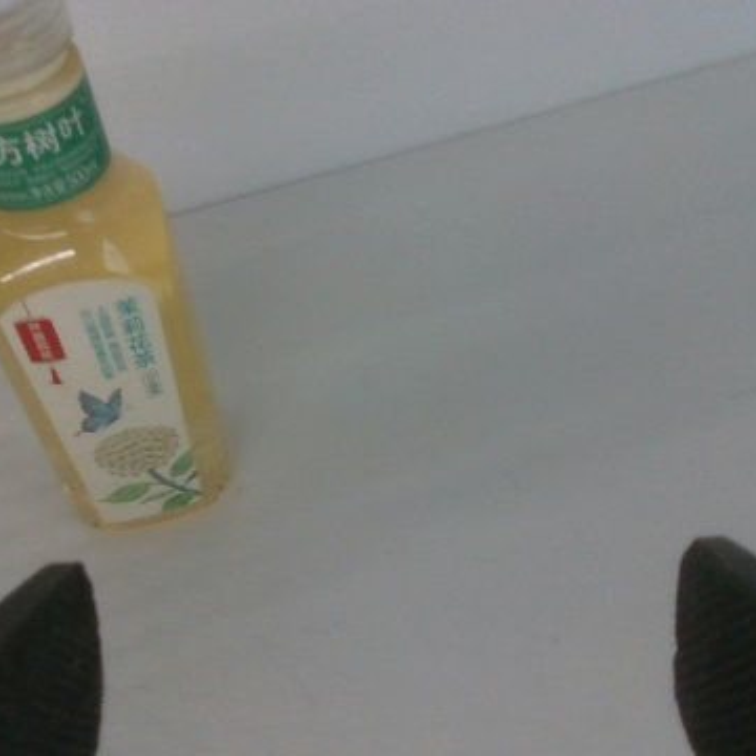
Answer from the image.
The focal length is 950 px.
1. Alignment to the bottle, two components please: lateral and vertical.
85mm to the left; 4mm up
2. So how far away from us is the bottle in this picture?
Roughly 259mm
